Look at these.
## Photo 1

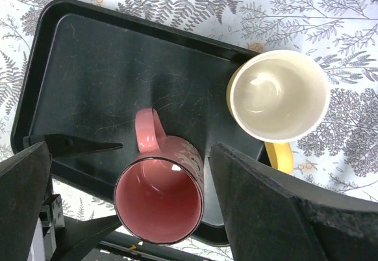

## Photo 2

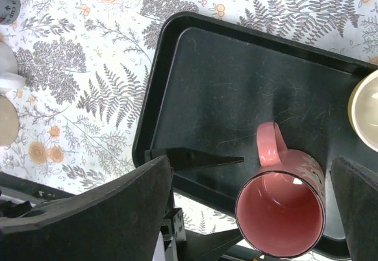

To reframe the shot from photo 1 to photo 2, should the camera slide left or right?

left

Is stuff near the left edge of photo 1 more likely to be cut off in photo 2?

no

